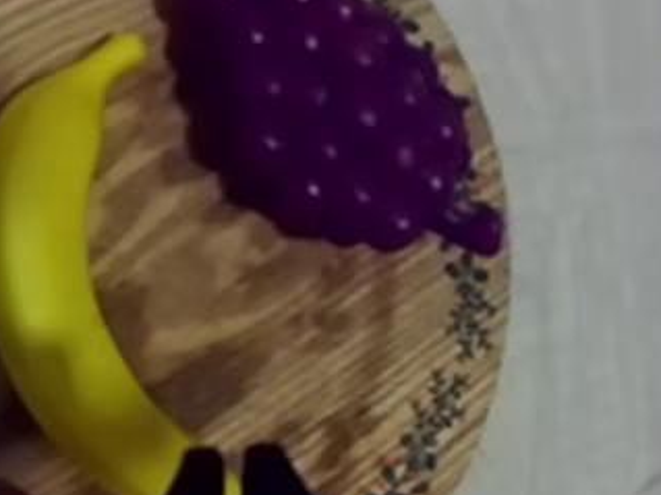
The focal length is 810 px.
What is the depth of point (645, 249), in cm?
35.3
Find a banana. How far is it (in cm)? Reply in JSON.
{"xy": [46, 284], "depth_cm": 22.8}
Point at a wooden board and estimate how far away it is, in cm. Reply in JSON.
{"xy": [253, 348], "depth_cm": 28.5}
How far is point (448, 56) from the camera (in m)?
0.297
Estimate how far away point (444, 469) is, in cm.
30.5
